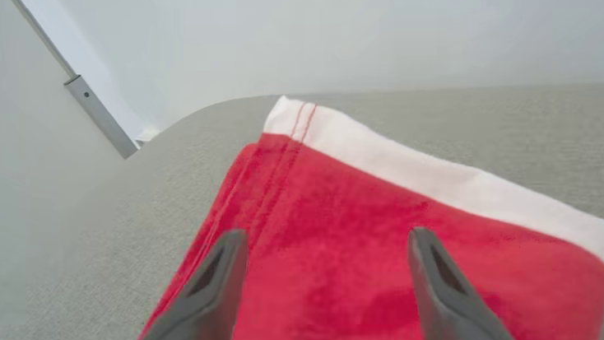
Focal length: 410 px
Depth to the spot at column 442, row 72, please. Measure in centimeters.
46.1
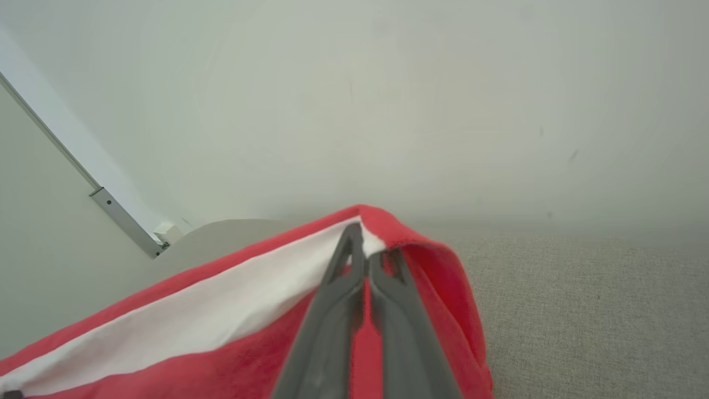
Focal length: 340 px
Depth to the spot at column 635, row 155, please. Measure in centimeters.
31.8
